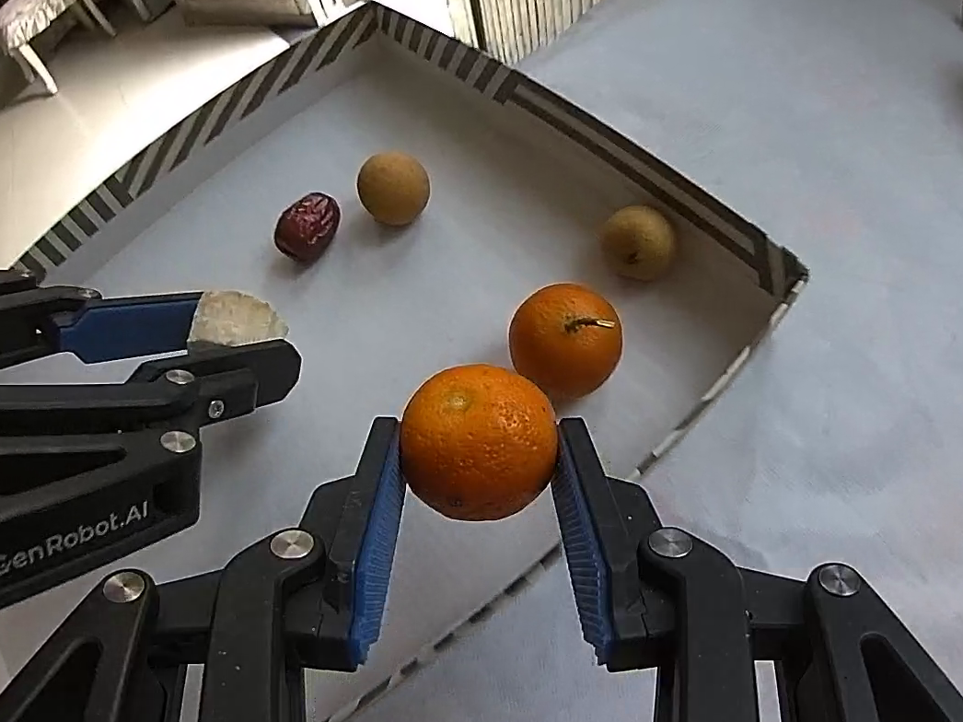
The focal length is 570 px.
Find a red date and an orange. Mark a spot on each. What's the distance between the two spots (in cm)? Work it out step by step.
Red date: at (307, 226), depth ≈ 20.1 cm
Orange: at (481, 437), depth ≈ 10.6 cm
Gap in the image plane ≈ 8.0 cm
Depth gap = 20.1 − 10.6 = 9.5 cm
Total distance = √(gap in the image plane² + depth gap²) = √(8.0² + 9.5²) = 12.4 cm
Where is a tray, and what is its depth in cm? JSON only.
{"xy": [527, 176], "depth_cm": 21.2}
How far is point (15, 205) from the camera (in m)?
1.624
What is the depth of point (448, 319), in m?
0.189
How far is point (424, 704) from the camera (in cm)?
12.9
